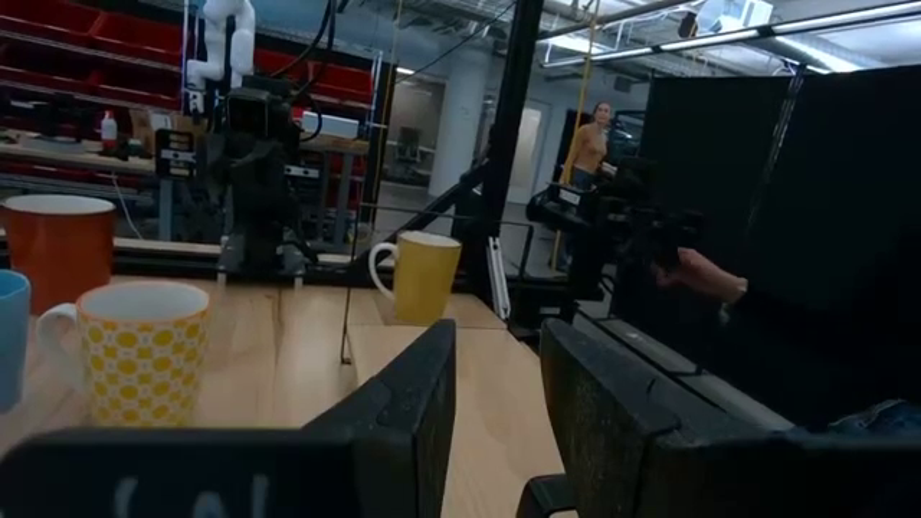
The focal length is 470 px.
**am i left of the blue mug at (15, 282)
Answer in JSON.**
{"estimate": false}

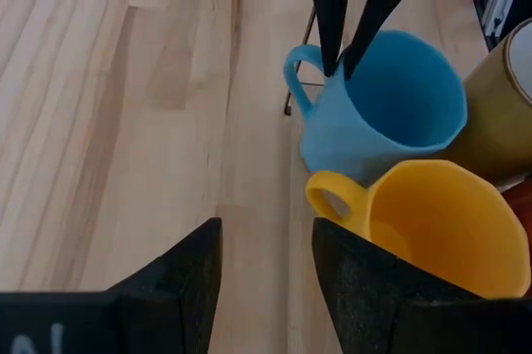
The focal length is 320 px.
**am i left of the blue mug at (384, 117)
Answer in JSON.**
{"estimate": true}

